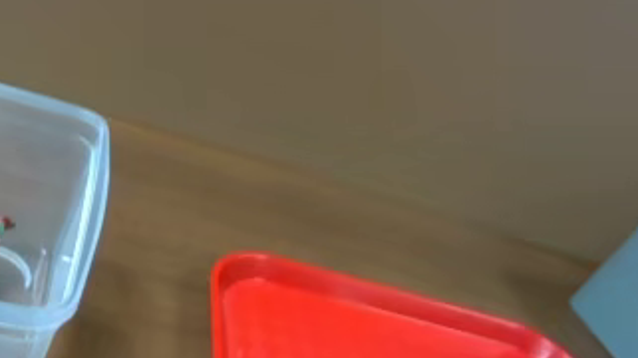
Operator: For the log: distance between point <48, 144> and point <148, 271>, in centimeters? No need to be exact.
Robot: Best guess: 11 centimeters.
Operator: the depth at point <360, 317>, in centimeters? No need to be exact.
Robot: It's 48 centimeters away.
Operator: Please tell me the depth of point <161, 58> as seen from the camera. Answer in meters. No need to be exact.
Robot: 0.58 meters, roughly.
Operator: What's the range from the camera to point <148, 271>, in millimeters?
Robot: 420 millimeters.
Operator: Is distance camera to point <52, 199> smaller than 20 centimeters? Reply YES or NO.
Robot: NO.
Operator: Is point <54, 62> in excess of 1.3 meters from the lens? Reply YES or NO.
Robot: NO.
